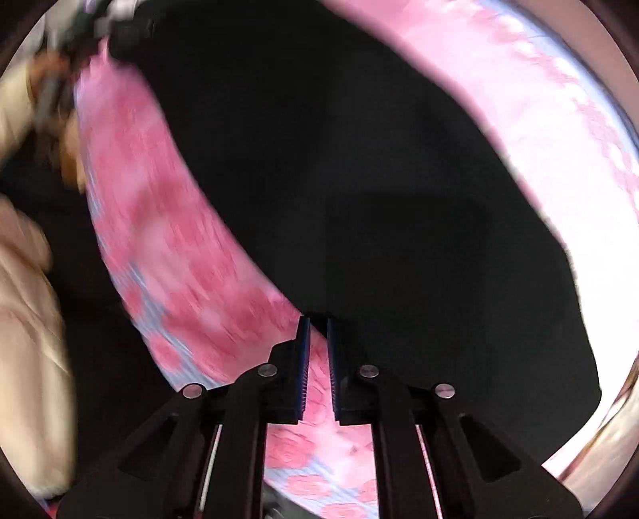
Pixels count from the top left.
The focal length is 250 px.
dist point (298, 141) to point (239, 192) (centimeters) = 5
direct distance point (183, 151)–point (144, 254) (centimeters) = 8
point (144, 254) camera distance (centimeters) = 14
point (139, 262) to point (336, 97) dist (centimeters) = 18
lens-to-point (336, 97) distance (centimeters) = 14
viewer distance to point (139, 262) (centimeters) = 14
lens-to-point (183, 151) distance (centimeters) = 14
